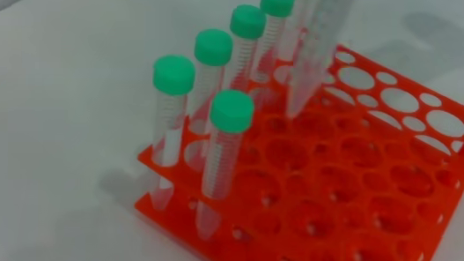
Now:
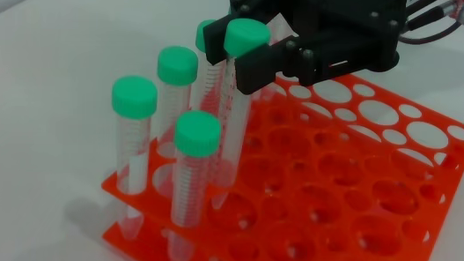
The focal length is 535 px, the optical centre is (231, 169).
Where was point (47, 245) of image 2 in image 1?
[83, 211]
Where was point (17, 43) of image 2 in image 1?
[54, 21]
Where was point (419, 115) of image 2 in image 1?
[439, 103]
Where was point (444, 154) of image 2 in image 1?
[461, 143]
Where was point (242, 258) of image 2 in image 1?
[265, 230]
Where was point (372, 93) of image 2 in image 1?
[395, 81]
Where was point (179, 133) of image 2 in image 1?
[215, 109]
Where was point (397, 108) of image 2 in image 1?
[418, 96]
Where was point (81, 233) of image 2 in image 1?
[114, 201]
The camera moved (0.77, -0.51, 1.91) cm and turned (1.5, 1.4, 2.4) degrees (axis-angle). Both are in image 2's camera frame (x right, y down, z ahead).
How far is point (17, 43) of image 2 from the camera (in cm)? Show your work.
Match in image 1: (54, 21)
Lens distortion: small
Without the rotation = (54, 21) rotated by (-1.5, -1.4, -2.4) degrees = (35, 43)
Parallax in x = 35 − 17 = 18 px
Pixels from centre = 35 − 231 = -196 px
Depth = (focal length × move right − pixels from centre × move ahead) ÷ parallax = (535 × 0.77 − (-196) × 1.91) ÷ 18 = (411.95 − (-374.36)) ÷ 18 = 786.31 ÷ 18 = 43.7 cm
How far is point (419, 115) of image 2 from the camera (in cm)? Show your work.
Match in image 1: (439, 103)
Lens distortion: small
Without the rotation = (439, 103) rotated by (-1.5, -1.4, -2.4) degrees = (421, 109)
Parallax in y = 109 − 115 = -6 px, too small to triangulate
Estimated depth ≈ 38.7 cm
